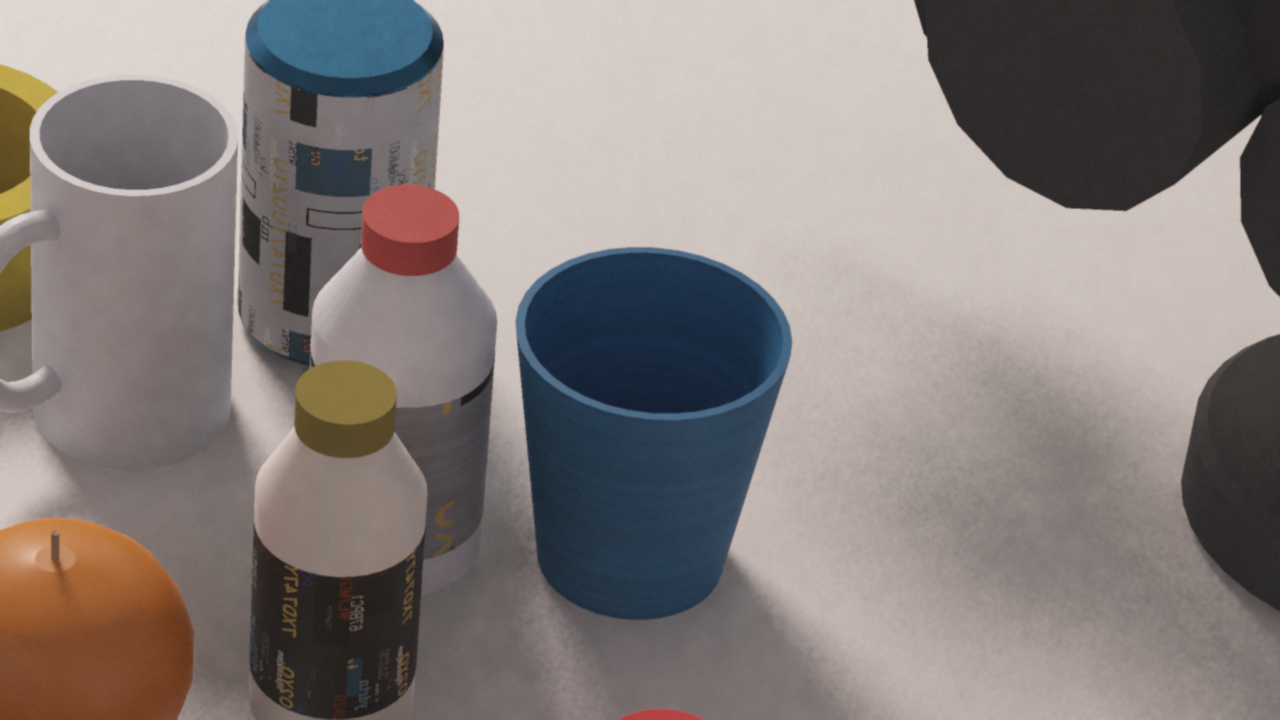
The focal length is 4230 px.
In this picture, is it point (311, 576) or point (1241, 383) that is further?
point (1241, 383)

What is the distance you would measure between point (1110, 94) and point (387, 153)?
0.247m

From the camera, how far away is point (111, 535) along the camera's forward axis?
1273 mm

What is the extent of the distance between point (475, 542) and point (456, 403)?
0.070 meters

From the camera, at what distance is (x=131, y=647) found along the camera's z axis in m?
1.247

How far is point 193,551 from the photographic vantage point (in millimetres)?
1378

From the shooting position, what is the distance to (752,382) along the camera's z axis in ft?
4.473

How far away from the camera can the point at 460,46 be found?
1615mm

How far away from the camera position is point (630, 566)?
1.350 m

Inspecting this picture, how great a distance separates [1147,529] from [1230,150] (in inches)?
9.05

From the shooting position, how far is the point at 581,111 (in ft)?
5.211

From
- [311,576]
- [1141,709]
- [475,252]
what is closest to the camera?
[311,576]

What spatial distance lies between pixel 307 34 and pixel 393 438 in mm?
192

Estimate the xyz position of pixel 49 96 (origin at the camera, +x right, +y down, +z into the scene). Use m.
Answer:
(-0.207, -0.093, 1.486)

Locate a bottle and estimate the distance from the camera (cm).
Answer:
[337, 556], 125.8 cm

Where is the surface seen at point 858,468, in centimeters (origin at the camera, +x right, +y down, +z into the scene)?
(7.4, 3.7, 143.8)

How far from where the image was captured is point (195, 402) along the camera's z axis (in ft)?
4.595

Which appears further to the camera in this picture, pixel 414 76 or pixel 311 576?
pixel 414 76
